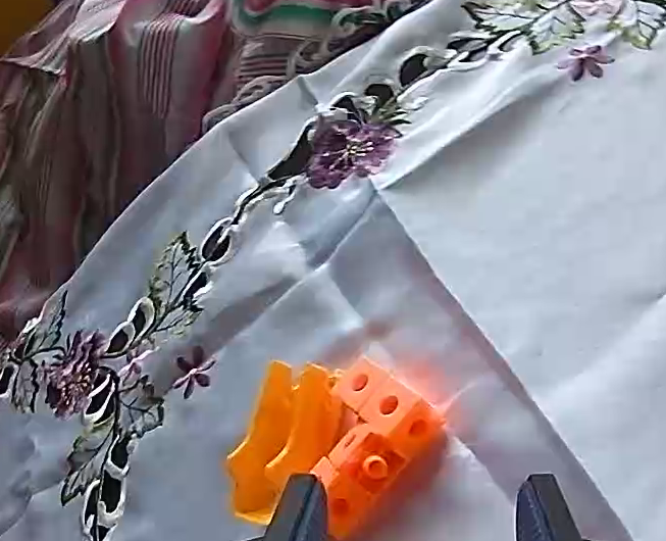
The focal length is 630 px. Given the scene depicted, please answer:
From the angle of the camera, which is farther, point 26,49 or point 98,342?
point 26,49

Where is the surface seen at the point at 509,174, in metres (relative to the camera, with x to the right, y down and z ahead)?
(0.082, -0.046, 0.284)

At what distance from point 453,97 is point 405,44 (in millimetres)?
68

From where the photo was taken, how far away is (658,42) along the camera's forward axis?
285 millimetres

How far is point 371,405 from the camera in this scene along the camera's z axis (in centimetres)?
22.7

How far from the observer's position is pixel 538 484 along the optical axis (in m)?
0.110

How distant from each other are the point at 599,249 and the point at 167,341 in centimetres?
23.8

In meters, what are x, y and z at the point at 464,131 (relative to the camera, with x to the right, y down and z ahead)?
(0.066, -0.072, 0.311)

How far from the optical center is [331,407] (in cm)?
24.1

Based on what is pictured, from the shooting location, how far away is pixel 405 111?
36.3 centimetres

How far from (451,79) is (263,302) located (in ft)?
0.560

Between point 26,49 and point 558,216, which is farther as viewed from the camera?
point 26,49

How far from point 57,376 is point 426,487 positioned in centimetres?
30.4

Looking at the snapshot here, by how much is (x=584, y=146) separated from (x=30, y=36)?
0.746 metres

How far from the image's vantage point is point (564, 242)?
0.804 ft

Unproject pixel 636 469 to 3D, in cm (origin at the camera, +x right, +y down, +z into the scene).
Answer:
(9.5, 6.2, 17.4)

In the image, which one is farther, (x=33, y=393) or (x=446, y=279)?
(x=33, y=393)

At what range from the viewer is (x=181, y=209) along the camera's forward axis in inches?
16.89

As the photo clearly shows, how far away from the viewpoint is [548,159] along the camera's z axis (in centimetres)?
27.8

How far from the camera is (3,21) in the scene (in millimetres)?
807

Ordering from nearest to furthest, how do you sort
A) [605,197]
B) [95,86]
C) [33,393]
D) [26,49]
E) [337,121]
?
[605,197]
[337,121]
[33,393]
[95,86]
[26,49]

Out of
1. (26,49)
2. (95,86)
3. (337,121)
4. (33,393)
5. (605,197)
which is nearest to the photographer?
(605,197)

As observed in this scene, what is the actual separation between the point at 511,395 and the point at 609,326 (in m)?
0.044
